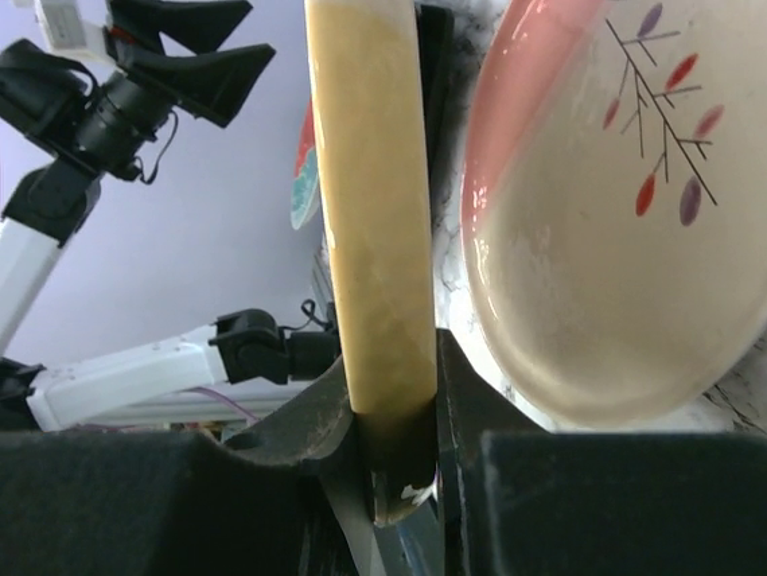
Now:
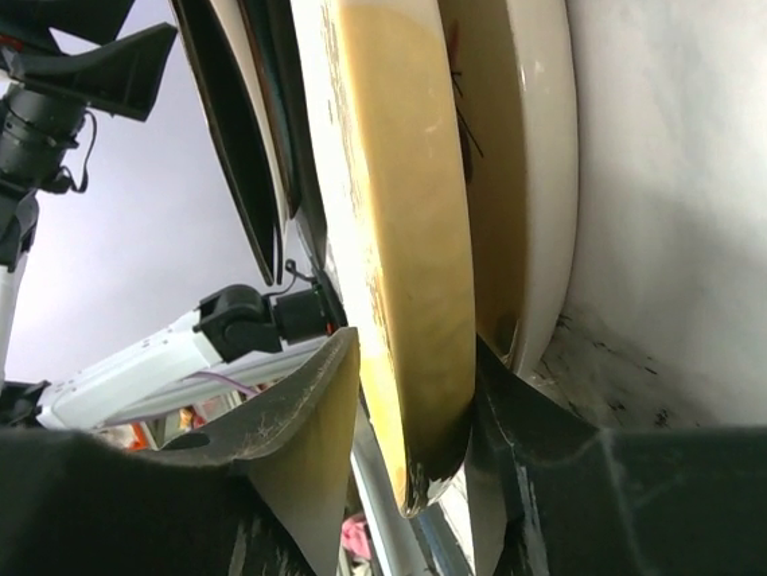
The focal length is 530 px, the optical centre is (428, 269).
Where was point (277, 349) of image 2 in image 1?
[283, 381]
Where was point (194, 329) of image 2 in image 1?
[209, 342]
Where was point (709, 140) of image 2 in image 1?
out of view
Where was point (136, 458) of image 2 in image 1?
on the gripper
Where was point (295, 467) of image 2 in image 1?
on the gripper
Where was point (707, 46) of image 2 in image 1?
out of view
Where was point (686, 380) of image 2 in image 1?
out of view
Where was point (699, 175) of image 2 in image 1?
out of view
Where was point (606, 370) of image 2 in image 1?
out of view
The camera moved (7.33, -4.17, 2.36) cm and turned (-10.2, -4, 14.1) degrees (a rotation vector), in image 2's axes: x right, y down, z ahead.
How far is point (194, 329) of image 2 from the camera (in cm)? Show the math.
In image 1: (209, 342)
Lens distortion: small
Without the rotation = (209, 342) rotated by (10.2, 4, -14.1) degrees = (266, 292)
Shift in x = 266 - 194 = 72 px
Pixels from centre = 266 - 428 = -162 px
Depth = (focal length * move right - pixels from centre * move ahead) / shift = (530 * 7.33 - (-162) * 2.36) / 72 = (3884.9 - (-382.32)) / 72 = 4267.22 / 72 = 59.3 cm
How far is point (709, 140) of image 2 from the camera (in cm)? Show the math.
In image 1: out of view, so can't triangulate
Depth by eye: about 7.1 cm
